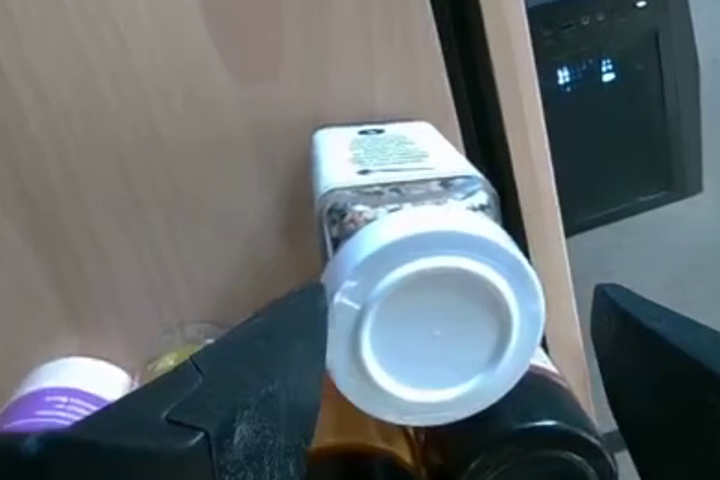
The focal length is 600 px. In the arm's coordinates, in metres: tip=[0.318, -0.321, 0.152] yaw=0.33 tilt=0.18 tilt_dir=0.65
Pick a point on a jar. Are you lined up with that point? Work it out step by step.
Jar: at (519, 464)
Going straight down, the gripper lands at: (461, 301)
Offset right in the picture ≈ 0.016 m
Offset up in the picture ≈ -0.043 m
Picture right, in the arm's axes = (cos(yaw), sin(yaw)) = (cos(0.33), sin(0.33)) = (0.946, 0.324)
Picture up, in the arm's axes = (-sin(yaw), cos(yaw)) = (-0.324, 0.946)
Move = offset right * picture right + offset up * picture up = 0.016 * (0.946, 0.324) + (-0.043) * (-0.324, 0.946) = (0.029, -0.035) m
Goal = tip + move = (0.318, -0.321) + (0.029, -0.035) = (0.347, -0.356) m
Distance to move = sqrt(0.029^2 + (-0.035)^2) = 0.045 m
Lined up (within 0.02 m)? 0.045 >= 0.02, so no
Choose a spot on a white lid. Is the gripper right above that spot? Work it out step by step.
White lid: at (438, 312)
Going straight down, the gripper lands at: (461, 301)
Offset right in the picture ≈ -0.004 m
Offset up in the picture ≈ -0.003 m
Picture right, in the arm's axes = (cos(yaw), sin(yaw)) = (cos(0.33), sin(0.33)) = (0.946, 0.324)
Picture up, in the arm's axes = (-sin(yaw), cos(yaw)) = (-0.324, 0.946)
Move = offset right * picture right + offset up * picture up = -0.004 * (0.946, 0.324) + (-0.003) * (-0.324, 0.946) = (-0.003, -0.004) m
Goal = tip + move = (0.318, -0.321) + (-0.003, -0.004) = (0.315, -0.325) m
Distance to move = sqrt((-0.003)^2 + (-0.004)^2) = 0.005 m
Lined up (within 0.02 m)? 0.005 < 0.02, so yes
